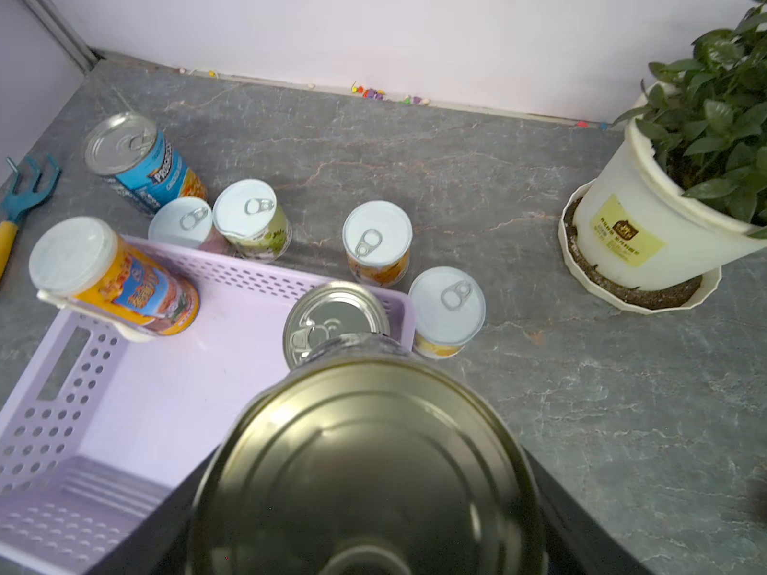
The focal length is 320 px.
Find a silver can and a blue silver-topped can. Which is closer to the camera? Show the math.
Silver can: at (338, 308), depth ≈ 25.9 cm
Blue silver-topped can: at (130, 154), depth ≈ 34.9 cm
Depths: 25.9 < 34.9
Closer to the camera: silver can
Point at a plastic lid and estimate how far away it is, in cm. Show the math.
Location: (447, 294)
Edge pixels: (440, 266), (456, 344)
Span in the image = √((456 - 440)² + (344 - 266)²) = 80 px
Actual span ≈ 7.2 cm
Distance from the camera = focal length · actual span / span in the image = 320 · 7.2 / 80 = 28.8 cm
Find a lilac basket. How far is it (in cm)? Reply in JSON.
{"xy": [89, 448], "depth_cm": 33.8}
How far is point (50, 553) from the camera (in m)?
0.243
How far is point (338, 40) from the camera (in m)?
0.458
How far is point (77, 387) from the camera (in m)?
0.326
